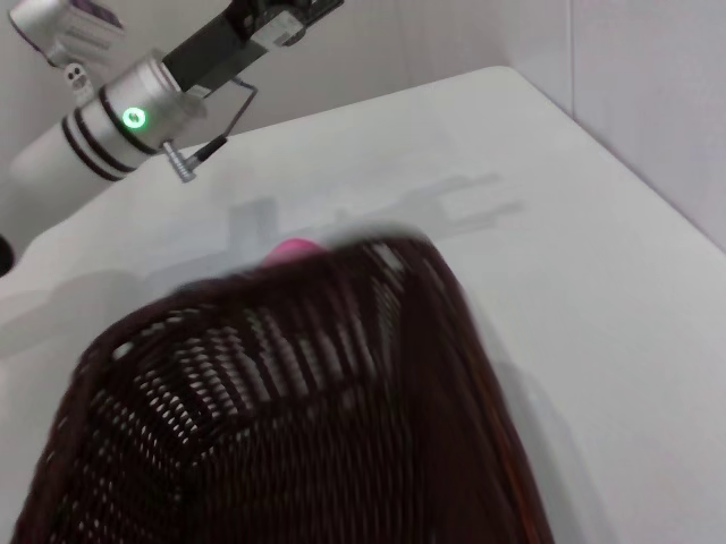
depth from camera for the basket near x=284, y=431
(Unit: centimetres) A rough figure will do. 46 centimetres
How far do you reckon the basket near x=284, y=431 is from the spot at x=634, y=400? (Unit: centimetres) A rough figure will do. 23 centimetres
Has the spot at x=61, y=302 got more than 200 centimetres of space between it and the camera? No
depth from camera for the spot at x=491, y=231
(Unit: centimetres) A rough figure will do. 60 centimetres
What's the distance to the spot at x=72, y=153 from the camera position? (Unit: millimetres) 479 millimetres
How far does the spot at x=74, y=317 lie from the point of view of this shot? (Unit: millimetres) 633 millimetres
